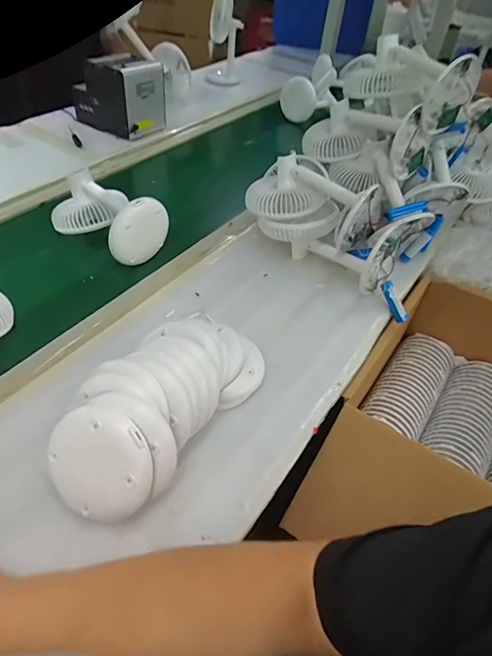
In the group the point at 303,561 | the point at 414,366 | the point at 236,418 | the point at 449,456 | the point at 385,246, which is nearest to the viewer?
the point at 303,561

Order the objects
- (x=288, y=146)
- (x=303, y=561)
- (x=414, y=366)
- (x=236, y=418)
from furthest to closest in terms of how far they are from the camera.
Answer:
(x=288, y=146)
(x=414, y=366)
(x=236, y=418)
(x=303, y=561)

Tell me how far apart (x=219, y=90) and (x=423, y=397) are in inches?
47.96

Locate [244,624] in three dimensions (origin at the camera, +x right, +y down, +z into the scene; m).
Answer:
(-0.001, 0.236, 0.341)

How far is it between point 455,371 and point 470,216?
31.1cm

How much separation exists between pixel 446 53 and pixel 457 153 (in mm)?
1527

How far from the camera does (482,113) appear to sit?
2.454 ft

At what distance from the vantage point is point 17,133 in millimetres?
1008

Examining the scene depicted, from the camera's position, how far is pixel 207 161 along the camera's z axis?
5.086ft

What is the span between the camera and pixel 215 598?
0.350 metres

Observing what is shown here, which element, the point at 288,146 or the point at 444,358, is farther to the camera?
the point at 288,146

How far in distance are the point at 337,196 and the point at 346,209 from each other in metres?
0.026

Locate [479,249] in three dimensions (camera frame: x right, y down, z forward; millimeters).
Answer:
(407, -137, 749)

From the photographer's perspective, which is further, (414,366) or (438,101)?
(414,366)

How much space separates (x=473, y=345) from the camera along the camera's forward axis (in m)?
0.826

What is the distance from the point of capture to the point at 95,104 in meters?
1.017

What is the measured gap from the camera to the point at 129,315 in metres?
0.607

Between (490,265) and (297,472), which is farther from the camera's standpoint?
(490,265)

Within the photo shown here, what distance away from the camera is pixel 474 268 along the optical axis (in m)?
0.771

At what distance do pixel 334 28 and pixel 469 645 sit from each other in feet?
5.908

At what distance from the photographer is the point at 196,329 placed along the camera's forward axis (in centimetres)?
49.7

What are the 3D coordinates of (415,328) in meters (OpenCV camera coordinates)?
(0.344, 0.001, 0.868)

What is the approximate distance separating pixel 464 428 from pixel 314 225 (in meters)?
0.438
